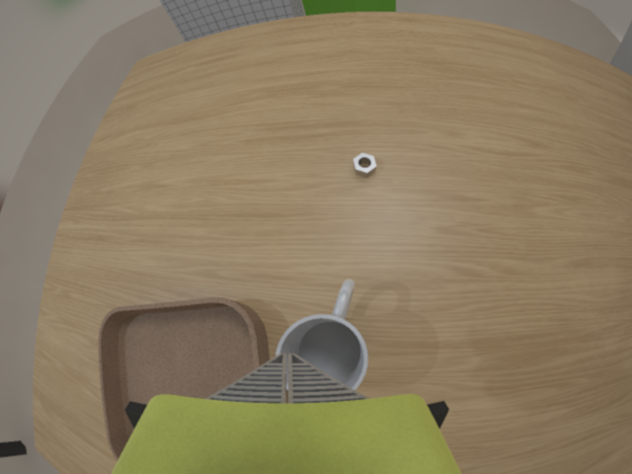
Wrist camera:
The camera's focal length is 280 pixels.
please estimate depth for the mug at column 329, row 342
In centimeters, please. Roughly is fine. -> around 28 centimeters
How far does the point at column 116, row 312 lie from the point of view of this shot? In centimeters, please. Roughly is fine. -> around 28 centimeters
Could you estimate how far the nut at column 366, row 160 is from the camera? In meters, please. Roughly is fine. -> around 0.34 meters
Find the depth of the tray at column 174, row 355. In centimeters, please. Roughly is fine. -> around 29 centimeters
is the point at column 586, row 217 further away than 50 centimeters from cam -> no
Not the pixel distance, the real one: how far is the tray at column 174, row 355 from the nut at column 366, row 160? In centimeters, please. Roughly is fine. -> around 34 centimeters
